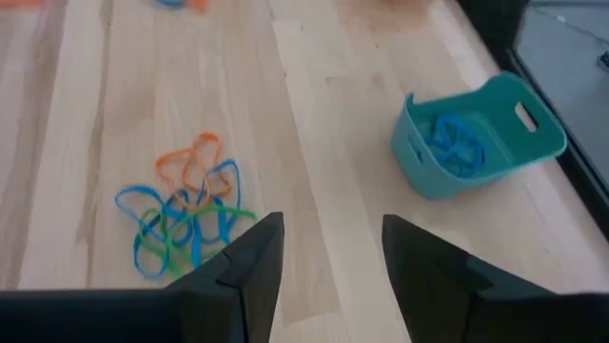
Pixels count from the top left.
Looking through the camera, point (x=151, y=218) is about 25.9 cm away.
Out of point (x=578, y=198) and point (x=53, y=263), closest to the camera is point (x=53, y=263).
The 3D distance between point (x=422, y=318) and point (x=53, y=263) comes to 27.4 cm.
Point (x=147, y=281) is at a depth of 23.7 cm.
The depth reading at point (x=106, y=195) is 26.2 cm.
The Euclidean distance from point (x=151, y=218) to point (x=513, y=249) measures 33.9 cm.
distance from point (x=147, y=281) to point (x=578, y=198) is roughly 44.2 cm
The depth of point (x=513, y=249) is 30.0 cm.
